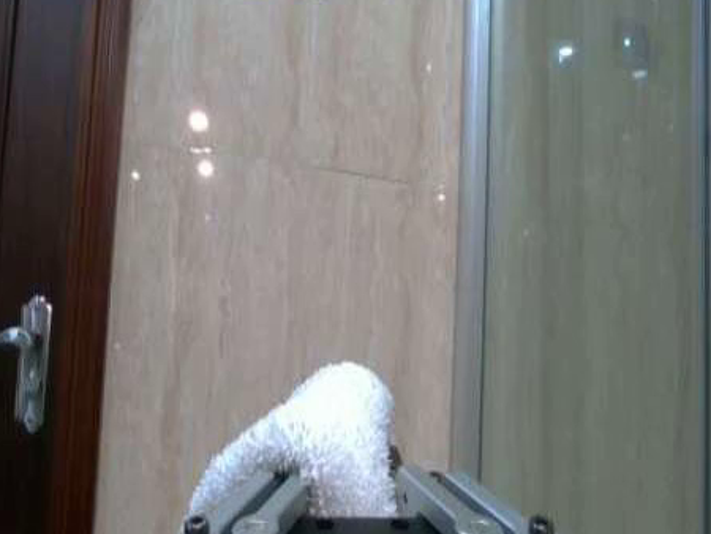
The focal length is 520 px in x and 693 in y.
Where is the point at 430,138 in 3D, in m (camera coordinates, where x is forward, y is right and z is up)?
(0.820, 0.117, 0.152)

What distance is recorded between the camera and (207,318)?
0.704 meters

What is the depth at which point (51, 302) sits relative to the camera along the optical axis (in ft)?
2.416

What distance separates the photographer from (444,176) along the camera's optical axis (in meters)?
0.821

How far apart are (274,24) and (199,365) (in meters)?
0.395

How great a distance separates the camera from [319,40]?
785 millimetres

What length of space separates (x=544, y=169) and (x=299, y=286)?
0.412 m

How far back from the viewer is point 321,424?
174 mm

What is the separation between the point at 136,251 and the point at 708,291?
0.650 m

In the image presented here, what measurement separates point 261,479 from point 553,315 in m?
0.699

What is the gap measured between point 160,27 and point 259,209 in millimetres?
241

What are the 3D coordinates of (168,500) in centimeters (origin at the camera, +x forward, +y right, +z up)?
(66.9, -25.7, -23.9)

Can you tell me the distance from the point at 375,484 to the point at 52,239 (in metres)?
0.751

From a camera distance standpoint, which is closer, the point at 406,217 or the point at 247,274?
the point at 247,274

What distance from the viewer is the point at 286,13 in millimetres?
774

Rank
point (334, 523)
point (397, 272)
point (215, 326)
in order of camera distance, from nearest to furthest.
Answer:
point (334, 523), point (215, 326), point (397, 272)

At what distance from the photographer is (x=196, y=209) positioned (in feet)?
2.337

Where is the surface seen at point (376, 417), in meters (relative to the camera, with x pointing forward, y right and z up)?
(0.186, 0.007, -0.042)

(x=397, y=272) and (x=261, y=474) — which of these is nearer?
(x=261, y=474)

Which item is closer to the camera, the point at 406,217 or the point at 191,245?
the point at 191,245

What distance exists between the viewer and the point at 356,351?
75.8 cm

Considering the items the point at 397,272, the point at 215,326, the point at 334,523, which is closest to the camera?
the point at 334,523

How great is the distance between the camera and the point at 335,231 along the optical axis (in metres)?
0.765
